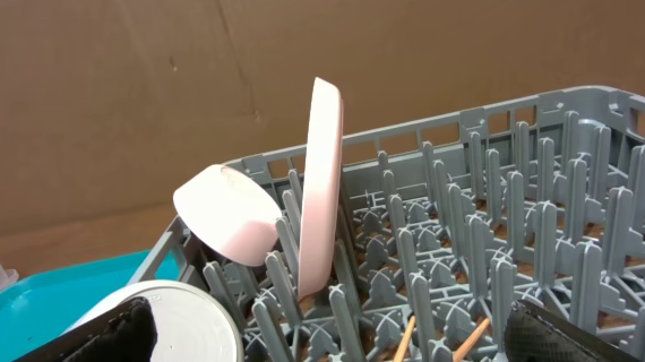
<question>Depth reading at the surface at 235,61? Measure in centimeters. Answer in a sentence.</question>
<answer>The surface at 235,61 sits 56.7 centimeters from the camera.</answer>
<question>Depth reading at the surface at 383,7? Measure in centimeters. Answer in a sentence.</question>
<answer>The surface at 383,7 sits 52.1 centimeters from the camera.</answer>
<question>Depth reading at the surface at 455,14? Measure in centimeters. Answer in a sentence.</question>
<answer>The surface at 455,14 sits 51.7 centimeters from the camera.</answer>
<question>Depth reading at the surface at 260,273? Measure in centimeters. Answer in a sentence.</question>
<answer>The surface at 260,273 sits 40.2 centimeters from the camera.</answer>
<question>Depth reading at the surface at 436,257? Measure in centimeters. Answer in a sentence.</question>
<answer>The surface at 436,257 sits 35.8 centimeters from the camera.</answer>
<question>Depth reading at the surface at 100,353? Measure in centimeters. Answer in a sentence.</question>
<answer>The surface at 100,353 sits 7.4 centimeters from the camera.</answer>
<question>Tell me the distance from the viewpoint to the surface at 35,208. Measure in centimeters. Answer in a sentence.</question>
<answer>The z-distance from the camera to the surface at 35,208 is 71.7 centimeters.</answer>
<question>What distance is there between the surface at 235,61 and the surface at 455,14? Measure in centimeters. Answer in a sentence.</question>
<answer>In the real scene, the surface at 235,61 and the surface at 455,14 are separated by 33.0 centimeters, point to point.</answer>
